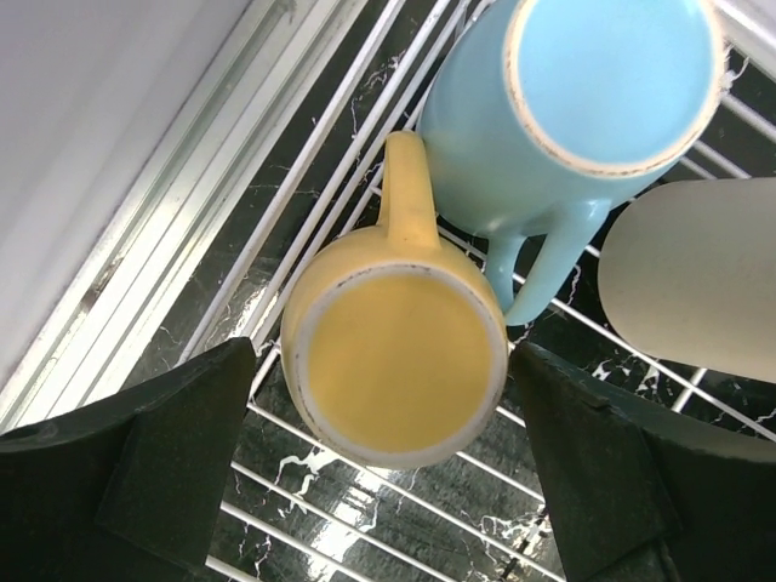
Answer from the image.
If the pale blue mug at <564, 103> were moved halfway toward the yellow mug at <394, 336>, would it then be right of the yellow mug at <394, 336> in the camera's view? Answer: Yes.
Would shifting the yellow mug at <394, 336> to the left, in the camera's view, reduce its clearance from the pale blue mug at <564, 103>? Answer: No.
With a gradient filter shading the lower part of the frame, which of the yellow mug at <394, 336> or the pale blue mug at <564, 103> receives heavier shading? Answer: The yellow mug.
